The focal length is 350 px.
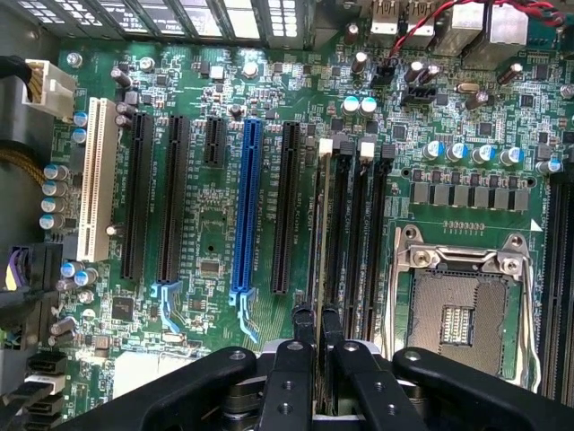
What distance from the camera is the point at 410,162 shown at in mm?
189

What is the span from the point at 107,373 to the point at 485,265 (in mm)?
215

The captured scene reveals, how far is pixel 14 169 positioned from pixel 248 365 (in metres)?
0.169

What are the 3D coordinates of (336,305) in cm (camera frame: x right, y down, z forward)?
(2.7, 4.6, 18.7)

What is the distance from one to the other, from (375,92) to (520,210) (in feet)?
0.321

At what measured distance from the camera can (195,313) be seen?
19.4 cm

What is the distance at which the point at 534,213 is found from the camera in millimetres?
185

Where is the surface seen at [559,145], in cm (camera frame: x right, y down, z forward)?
(14.5, -3.9, 18.6)

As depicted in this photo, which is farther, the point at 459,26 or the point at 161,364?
the point at 161,364

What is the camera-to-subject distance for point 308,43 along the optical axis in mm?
186

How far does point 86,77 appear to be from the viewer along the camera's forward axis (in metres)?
0.197

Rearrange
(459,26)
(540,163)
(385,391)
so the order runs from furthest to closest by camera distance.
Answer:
(540,163), (459,26), (385,391)

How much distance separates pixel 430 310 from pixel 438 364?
9.4 centimetres

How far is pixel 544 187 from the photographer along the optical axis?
185 mm

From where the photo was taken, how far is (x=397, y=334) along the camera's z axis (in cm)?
18.7

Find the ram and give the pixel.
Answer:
(320,224)

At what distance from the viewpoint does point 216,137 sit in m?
0.184

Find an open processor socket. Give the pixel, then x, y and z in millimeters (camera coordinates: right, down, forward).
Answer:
(462, 310), at (93, 48, 185)

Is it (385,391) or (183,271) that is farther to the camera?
(183,271)
